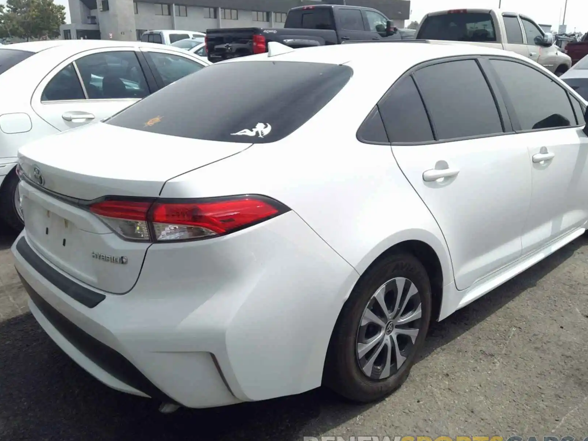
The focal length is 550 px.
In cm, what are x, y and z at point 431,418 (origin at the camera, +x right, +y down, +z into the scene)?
(64, 92, 254)

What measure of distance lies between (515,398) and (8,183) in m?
3.99

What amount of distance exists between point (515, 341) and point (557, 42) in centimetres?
2642

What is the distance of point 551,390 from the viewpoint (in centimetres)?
273

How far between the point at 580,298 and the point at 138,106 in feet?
10.2

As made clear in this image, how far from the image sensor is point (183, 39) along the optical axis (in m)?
18.9

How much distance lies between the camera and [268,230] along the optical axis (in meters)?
2.00

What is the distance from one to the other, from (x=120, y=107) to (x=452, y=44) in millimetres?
3076

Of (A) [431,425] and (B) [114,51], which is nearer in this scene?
(A) [431,425]

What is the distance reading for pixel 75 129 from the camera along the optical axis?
3.00 m

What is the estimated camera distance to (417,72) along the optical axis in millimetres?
2824

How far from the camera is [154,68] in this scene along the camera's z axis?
17.8ft

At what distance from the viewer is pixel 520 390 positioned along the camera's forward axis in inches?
108

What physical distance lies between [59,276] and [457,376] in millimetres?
1989

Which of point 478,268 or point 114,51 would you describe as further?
point 114,51

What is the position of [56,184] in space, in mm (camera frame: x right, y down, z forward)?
(-968, -147, 2273)

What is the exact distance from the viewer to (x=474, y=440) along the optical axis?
2.41 meters

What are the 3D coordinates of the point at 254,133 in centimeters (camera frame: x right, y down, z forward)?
(-16, -36, 228)

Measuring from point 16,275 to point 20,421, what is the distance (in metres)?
1.76

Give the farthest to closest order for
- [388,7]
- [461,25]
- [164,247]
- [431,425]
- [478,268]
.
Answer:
[388,7] > [461,25] > [478,268] > [431,425] > [164,247]

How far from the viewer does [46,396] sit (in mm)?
2736

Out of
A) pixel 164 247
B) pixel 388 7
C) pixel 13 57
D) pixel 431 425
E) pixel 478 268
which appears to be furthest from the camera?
pixel 388 7

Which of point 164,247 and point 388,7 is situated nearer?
point 164,247
